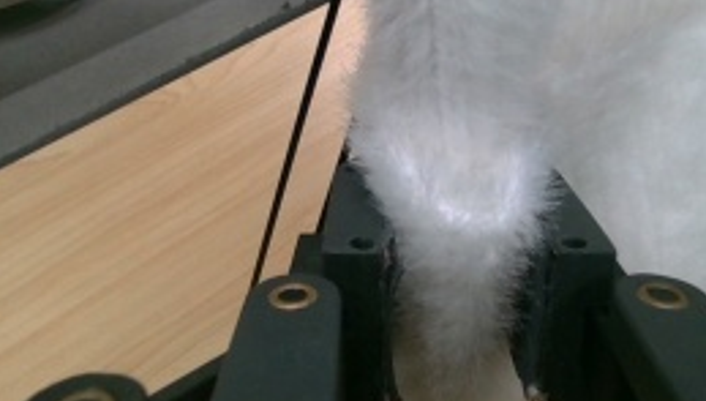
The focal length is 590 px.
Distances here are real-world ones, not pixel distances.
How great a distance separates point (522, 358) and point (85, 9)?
182.3 centimetres

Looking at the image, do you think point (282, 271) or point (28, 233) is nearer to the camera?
point (282, 271)

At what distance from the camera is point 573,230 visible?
8.0 cm

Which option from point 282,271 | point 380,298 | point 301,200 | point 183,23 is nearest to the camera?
point 380,298

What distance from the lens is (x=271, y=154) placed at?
37.9cm

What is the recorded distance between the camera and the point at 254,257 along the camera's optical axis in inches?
12.94

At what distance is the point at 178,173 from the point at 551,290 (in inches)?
13.02

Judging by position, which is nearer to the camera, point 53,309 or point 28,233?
point 53,309

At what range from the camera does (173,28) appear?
154.4 centimetres

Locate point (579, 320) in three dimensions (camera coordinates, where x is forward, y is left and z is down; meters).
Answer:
(0.078, -0.030, 0.016)

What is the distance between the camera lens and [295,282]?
0.074 m

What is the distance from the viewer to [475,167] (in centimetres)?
8.5

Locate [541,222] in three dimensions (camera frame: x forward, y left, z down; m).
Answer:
(0.083, -0.027, 0.003)

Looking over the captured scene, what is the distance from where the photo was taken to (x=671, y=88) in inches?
4.14

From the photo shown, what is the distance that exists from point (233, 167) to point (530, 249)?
1.016 feet

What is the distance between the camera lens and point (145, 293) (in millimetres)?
322

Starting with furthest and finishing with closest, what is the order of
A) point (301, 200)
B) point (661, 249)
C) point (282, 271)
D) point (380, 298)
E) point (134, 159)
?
point (134, 159), point (301, 200), point (282, 271), point (661, 249), point (380, 298)

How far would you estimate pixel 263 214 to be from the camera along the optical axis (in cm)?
34.8

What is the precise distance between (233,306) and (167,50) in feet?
4.305

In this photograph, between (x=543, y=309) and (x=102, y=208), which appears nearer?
(x=543, y=309)

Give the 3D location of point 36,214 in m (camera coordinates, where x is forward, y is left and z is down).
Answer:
(0.367, 0.191, 0.008)
